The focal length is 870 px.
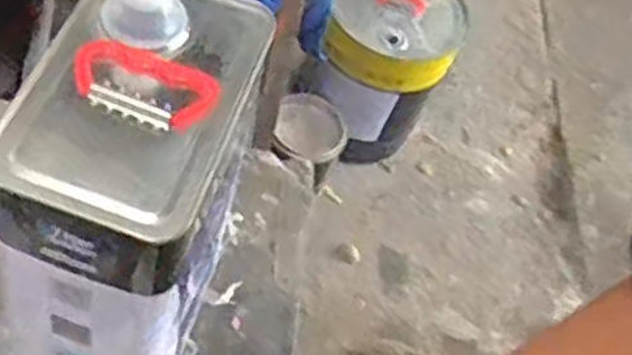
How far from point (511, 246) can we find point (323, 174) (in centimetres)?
40.0

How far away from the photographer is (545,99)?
2050 mm

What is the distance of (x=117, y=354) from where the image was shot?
24.03 inches

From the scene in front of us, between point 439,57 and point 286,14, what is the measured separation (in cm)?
51.7

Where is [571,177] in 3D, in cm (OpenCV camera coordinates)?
(54.1, -0.3, 193.7)

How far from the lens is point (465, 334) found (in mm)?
1647

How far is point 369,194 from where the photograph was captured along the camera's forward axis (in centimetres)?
174.3

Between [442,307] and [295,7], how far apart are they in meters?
0.769

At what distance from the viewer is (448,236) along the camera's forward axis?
5.780 ft

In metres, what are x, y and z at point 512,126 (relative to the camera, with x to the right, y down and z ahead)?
(0.427, -0.113, 1.961)

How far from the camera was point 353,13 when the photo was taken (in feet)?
5.130

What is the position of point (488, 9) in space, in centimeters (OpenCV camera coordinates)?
(41.7, -41.1, 216.0)

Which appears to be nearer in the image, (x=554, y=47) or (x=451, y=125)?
(x=451, y=125)

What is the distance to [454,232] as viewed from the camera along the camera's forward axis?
5.796 ft

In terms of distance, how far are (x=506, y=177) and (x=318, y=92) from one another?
48.7 centimetres

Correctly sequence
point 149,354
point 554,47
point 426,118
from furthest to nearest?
point 554,47 → point 426,118 → point 149,354

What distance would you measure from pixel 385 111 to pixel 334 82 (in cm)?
11.3

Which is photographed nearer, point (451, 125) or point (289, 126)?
point (289, 126)

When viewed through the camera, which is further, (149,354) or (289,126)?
(289,126)

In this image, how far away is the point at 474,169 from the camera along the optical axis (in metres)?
1.865

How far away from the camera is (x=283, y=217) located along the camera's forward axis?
731 millimetres

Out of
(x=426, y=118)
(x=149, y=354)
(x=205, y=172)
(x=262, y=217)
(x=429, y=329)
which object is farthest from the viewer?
(x=426, y=118)

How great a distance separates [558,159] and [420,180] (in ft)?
1.149
